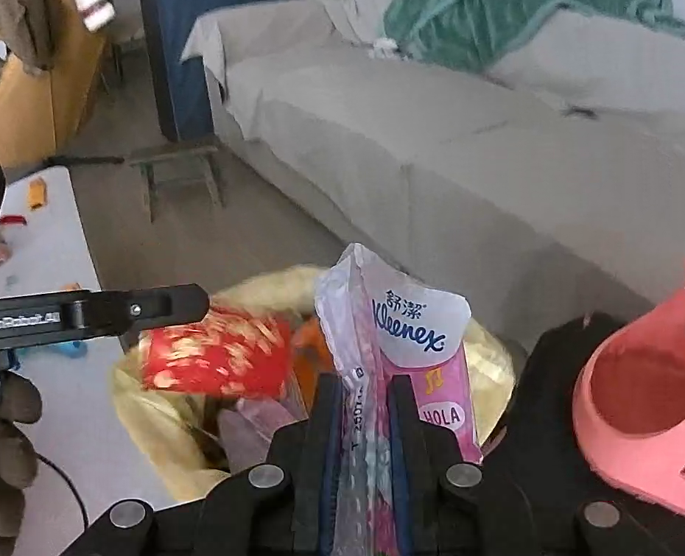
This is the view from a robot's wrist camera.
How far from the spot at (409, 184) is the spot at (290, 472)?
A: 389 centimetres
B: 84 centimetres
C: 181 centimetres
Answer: B
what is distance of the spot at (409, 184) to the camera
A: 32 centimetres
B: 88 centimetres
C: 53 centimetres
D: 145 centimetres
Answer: B
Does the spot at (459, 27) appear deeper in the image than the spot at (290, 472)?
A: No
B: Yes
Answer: B
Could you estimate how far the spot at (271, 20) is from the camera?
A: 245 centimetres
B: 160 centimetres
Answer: B
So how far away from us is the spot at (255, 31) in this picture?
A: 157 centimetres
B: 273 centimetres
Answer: A
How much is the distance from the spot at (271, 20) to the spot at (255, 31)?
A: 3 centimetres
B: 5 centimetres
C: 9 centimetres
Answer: C
